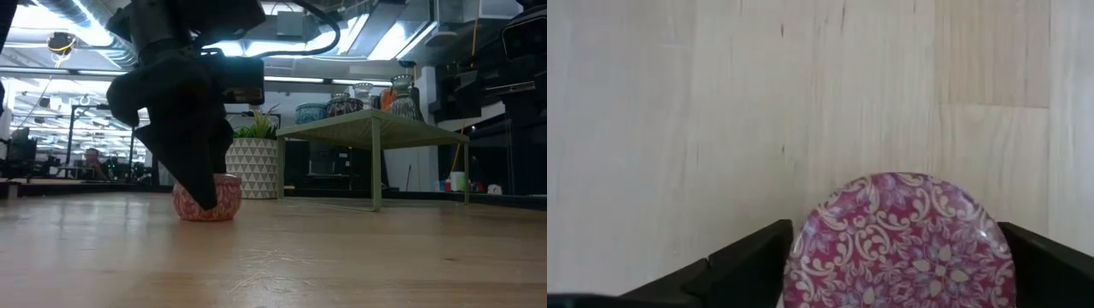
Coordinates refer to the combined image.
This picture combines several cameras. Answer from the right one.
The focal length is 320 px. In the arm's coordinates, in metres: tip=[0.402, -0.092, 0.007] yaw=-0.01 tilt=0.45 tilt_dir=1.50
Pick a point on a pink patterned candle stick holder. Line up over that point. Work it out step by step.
Pink patterned candle stick holder: pixel (898, 264)
Spot straight below the gripper: (891, 234)
Offset right in the image ≈ -0.001 m
Offset up in the image ≈ -0.006 m
Image right, in the arm's axes = (cos(yaw), sin(yaw)) = (cos(-0.01), sin(-0.01)) = (1.000, -0.010)
Image up, in the arm's axes = (-sin(yaw), cos(yaw)) = (0.010, 1.000)
Move = offset right * image right + offset up * image up = -0.001 * (1.000, -0.010) + (-0.006) * (0.010, 1.000) = (-0.001, -0.006) m
Target = tip + move = (0.402, -0.092) + (-0.001, -0.006) = (0.401, -0.098) m
Distance to move = sqrt((-0.001)^2 + (-0.006)^2) = 0.006 m
Lined up to begin with (within 0.02 m)? 0.006 < 0.02, so yes
